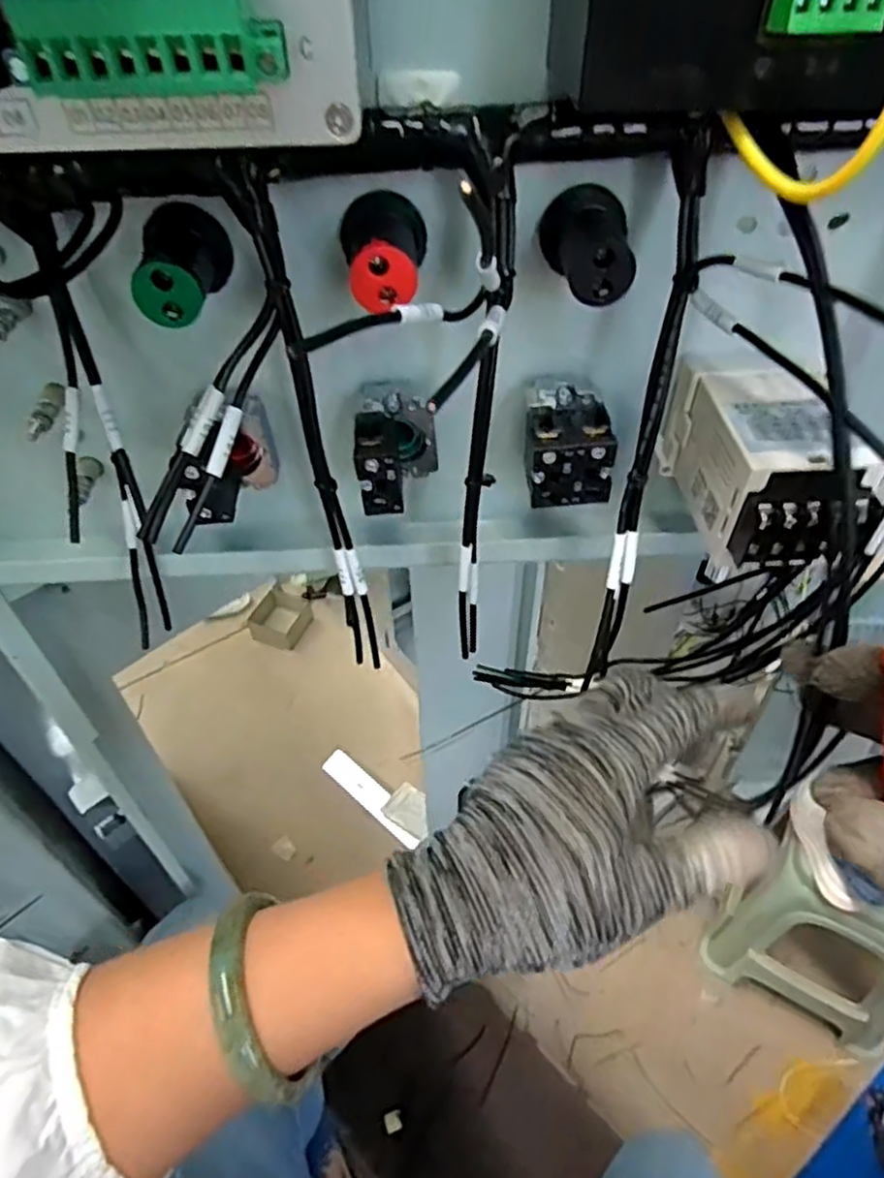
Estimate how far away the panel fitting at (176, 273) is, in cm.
22.3
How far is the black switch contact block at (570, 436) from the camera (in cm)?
26.9
